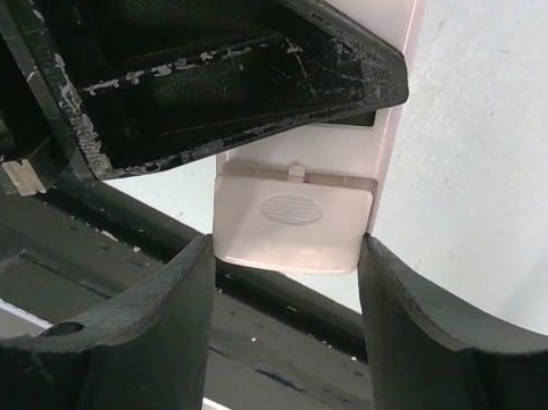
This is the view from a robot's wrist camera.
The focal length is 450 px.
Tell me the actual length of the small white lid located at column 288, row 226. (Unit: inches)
~1.9 inches

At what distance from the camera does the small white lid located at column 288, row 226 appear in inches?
~5.6 inches

